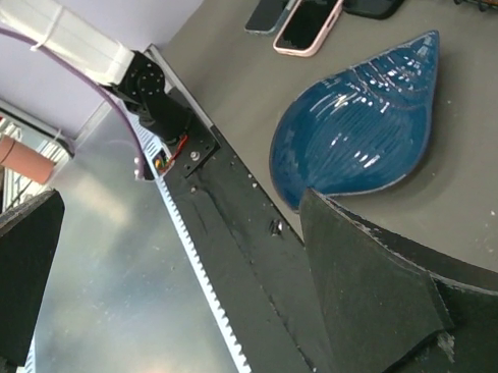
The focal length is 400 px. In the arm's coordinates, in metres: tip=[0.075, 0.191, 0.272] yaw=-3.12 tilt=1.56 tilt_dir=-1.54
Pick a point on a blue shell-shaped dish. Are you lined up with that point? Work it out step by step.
Blue shell-shaped dish: at (360, 125)
Where the gripper would land, going straight down: (417, 332)
Error right in the image ~ 0.016 m, ignoring height (the point only appears left of the landing spot because of the viewpoint)
Error up in the image ~ 0.187 m
Image right, in the arm's axes = (cos(yaw), sin(yaw)) = (cos(-3.12), sin(-3.12)) = (-1.000, -0.022)
Image up, in the arm's axes = (-sin(yaw), cos(yaw)) = (0.022, -1.000)
Move = error right * image right + error up * image up = 0.016 * (-1.000, -0.022) + 0.187 * (0.022, -1.000) = (-0.012, -0.187) m
Goal = tip + move = (0.075, 0.191) + (-0.012, -0.187) = (0.063, 0.004) m
Length of the move = sqrt((-0.012)**2 + (-0.187)**2) = 0.187 m
Lined up (within 0.02 m)? 0.187 >= 0.02, so no
